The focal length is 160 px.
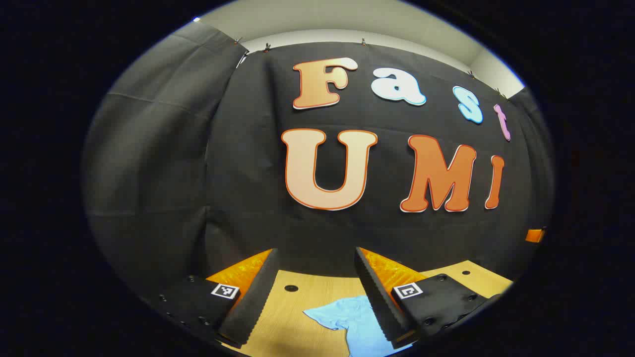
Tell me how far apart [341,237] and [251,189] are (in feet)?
1.363

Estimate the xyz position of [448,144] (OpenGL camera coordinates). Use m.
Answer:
(0.493, 0.165, -0.429)

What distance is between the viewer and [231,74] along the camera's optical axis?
55.2cm

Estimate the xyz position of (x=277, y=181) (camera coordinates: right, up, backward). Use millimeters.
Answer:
(-160, 6, -617)

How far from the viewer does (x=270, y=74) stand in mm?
567

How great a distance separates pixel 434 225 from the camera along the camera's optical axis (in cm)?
49.5

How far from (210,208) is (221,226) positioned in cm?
9.5

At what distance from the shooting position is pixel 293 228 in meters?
0.600

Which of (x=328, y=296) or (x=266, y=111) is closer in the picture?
(x=328, y=296)

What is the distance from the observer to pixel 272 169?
2.029 ft

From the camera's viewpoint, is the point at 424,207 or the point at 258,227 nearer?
the point at 424,207

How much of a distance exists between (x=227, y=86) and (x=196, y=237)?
78.6cm

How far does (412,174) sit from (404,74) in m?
0.463

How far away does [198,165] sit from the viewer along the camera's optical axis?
0.485 metres

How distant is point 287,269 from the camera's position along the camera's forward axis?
0.606 meters

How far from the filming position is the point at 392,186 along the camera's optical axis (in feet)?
1.692

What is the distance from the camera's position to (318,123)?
1.850ft

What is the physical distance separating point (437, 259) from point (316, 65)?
1174 millimetres

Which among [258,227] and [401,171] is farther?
[258,227]

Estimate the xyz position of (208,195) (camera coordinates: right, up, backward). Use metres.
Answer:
(-0.432, -0.059, -0.521)

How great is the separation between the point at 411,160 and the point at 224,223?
75.8 centimetres
